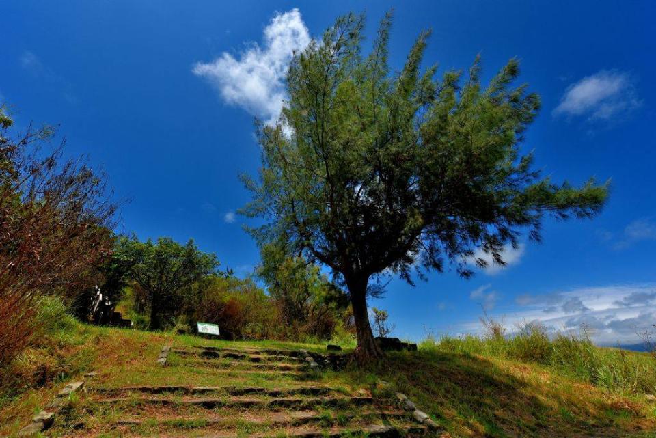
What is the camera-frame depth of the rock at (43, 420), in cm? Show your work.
Edges: (32, 420), (54, 420)
Physical size parallel to the image plane ~ 28.6 cm
Size in pixels = 54 - 32 = 22 px
Focal length ~ 320 px
Distance from the camera = focal length * physical size / size in pixels = 320 * 28.6 / 22 = 416.0 cm
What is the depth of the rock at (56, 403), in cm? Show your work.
Edges: (47, 409), (67, 397)
Physical size parallel to the image plane ~ 34.7 cm
Size in pixels = sqrt((67 - 47)**2 + (409 - 397)**2) = 23 px
Distance from the camera = focal length * physical size / size in pixels = 320 * 34.7 / 23 = 482.8 cm
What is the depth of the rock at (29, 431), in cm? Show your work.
Edges: (18, 435), (42, 424)
Physical size parallel to the image plane ~ 33.1 cm
Size in pixels = sqrt((42 - 18)**2 + (435 - 424)**2) = 26 px
Distance from the camera = focal length * physical size / size in pixels = 320 * 33.1 / 26 = 407.4 cm
